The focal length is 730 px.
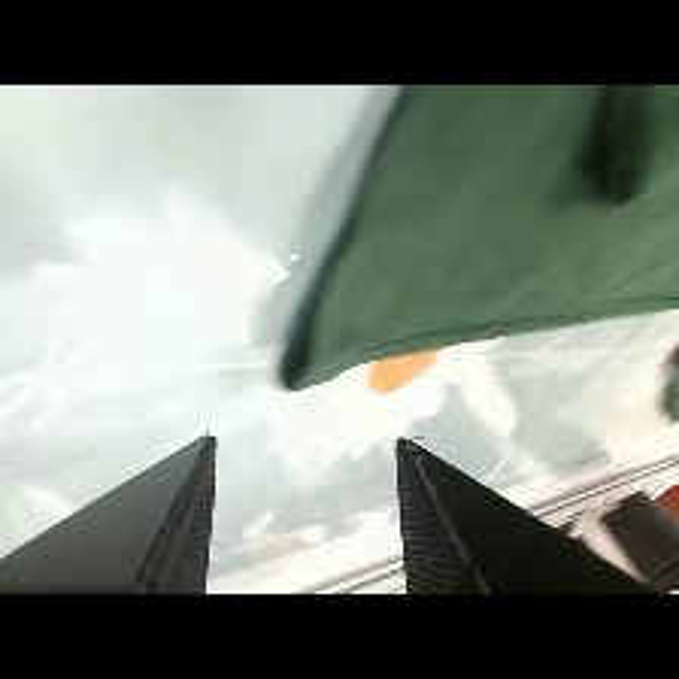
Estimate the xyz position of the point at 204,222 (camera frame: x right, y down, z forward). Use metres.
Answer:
(-0.026, -0.030, 0.171)

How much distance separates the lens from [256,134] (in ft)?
0.53

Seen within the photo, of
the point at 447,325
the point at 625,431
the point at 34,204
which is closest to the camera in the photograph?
the point at 34,204

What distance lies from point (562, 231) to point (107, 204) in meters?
0.18

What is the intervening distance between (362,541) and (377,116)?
27.4 cm

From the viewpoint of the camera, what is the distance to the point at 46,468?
20.2 cm

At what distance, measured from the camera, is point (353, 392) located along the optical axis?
270 mm

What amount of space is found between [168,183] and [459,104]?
0.272 feet

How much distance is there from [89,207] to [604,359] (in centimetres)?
33.6

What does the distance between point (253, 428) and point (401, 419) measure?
87 mm

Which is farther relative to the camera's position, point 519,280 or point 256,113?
point 519,280

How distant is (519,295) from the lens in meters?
0.29

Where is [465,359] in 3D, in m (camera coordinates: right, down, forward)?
(0.062, 0.003, 0.306)

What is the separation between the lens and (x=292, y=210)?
185 millimetres

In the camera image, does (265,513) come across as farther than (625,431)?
No

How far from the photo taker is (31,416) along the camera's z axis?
184 mm

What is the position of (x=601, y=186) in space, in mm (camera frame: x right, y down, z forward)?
(104, -60, 266)

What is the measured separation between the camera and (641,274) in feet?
1.14

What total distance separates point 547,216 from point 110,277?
0.16m

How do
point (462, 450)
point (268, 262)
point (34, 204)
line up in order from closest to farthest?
point (34, 204) < point (268, 262) < point (462, 450)

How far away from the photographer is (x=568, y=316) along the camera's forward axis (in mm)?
335

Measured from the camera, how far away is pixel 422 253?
229 millimetres

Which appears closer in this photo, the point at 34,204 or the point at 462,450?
the point at 34,204
